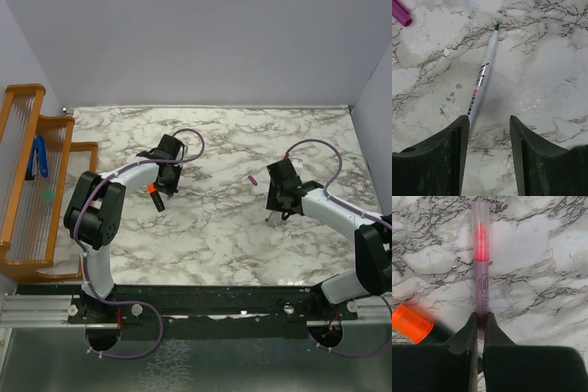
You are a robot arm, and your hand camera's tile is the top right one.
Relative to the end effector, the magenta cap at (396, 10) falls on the left.
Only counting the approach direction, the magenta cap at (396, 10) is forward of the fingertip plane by 75 mm.
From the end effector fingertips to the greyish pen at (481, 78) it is 44 mm.
